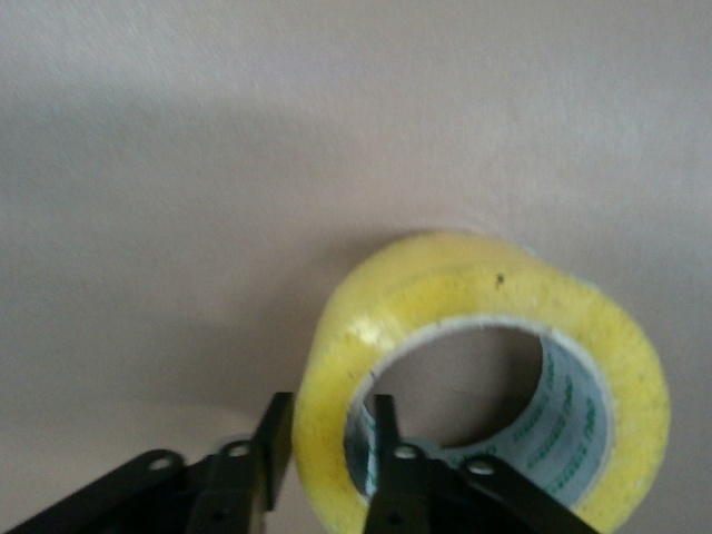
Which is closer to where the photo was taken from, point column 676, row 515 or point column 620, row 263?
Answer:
Point column 620, row 263.
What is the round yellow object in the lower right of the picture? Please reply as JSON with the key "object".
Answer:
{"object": "roll of tape"}
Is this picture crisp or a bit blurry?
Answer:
It is a bit blurry, with soft edges and fine details that are hard to make out.
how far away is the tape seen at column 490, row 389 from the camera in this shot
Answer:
Approx. 162 mm.
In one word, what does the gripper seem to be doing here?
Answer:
Grasping
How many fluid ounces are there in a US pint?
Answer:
There are 16 US fluid ounces in a US pint.
